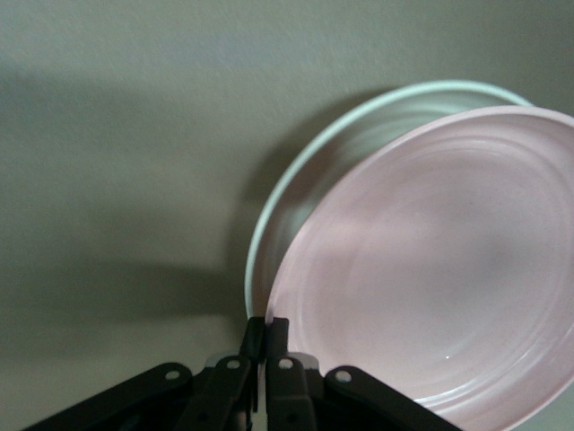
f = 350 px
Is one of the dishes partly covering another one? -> Yes, the one in front hides part of the one behind it.
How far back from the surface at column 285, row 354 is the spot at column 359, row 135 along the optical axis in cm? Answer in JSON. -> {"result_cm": 4.2}
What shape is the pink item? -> It is round with a raised rim.
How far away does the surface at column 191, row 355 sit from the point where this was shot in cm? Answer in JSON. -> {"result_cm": 20.0}
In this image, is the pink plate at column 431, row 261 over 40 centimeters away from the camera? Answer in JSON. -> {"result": false}
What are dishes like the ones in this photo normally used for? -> Serving or holding food
